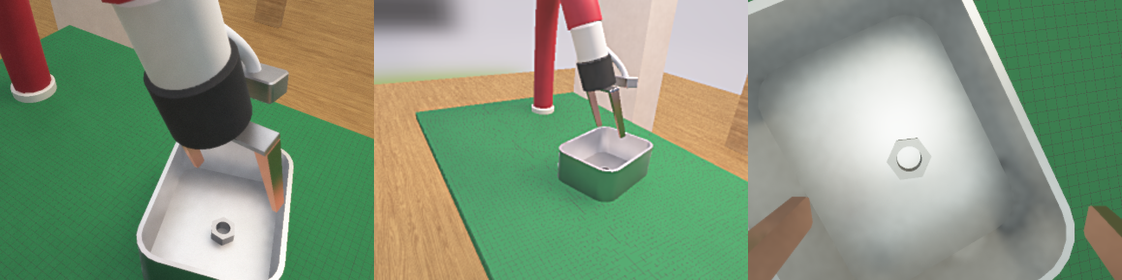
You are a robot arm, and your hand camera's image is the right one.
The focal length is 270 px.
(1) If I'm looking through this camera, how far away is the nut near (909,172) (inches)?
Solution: 8.6 inches
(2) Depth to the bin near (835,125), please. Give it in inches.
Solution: 8.9 inches
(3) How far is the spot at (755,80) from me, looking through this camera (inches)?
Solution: 8.2 inches
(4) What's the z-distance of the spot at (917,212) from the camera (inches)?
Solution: 9.4 inches
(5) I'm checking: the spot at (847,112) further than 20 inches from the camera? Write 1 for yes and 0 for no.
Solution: 0
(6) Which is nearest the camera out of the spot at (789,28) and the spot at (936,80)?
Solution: the spot at (789,28)
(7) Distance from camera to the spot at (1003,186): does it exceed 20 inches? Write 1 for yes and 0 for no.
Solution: 0
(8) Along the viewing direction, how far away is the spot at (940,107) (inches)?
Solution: 9.3 inches
